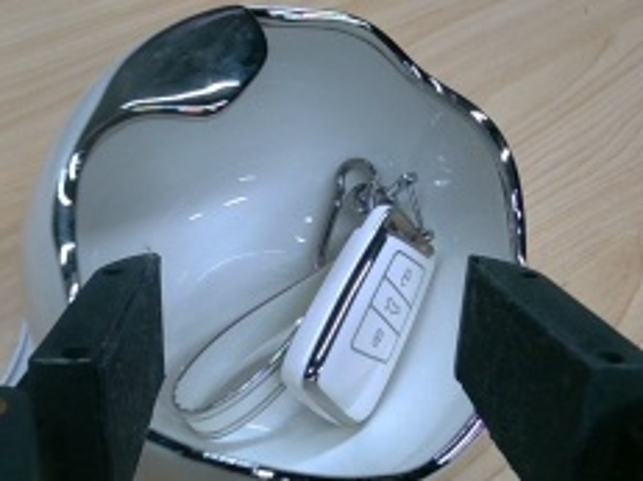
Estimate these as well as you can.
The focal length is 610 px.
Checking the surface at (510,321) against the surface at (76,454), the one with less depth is the surface at (76,454).
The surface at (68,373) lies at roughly 0.07 m from the camera.
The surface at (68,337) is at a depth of 0.07 m.
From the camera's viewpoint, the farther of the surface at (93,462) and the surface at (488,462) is the surface at (488,462).
